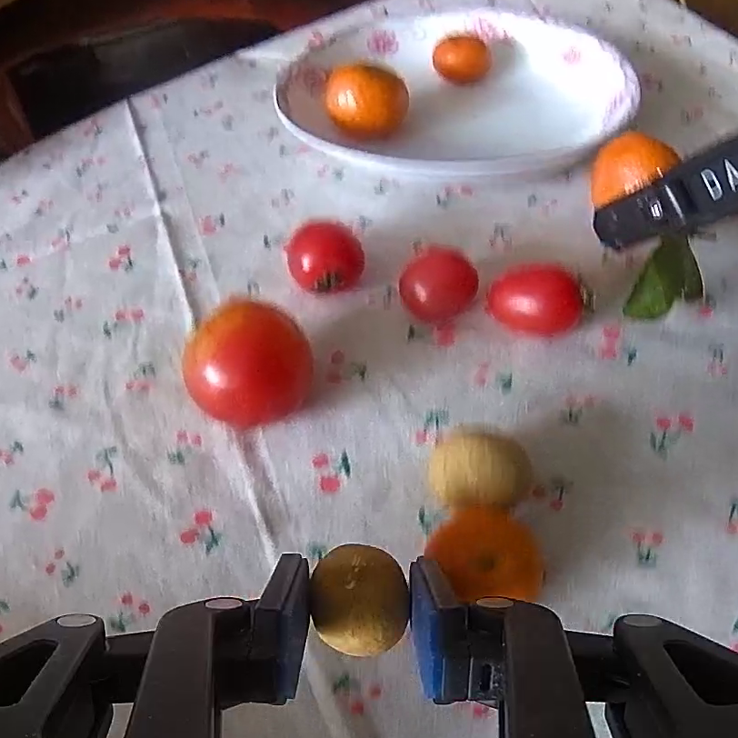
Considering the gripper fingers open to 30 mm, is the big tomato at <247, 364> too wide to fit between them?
Yes

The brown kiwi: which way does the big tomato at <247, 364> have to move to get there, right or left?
right

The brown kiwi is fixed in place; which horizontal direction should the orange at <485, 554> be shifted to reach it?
left

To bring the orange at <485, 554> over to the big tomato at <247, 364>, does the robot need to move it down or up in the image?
up

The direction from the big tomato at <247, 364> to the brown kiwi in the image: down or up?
down

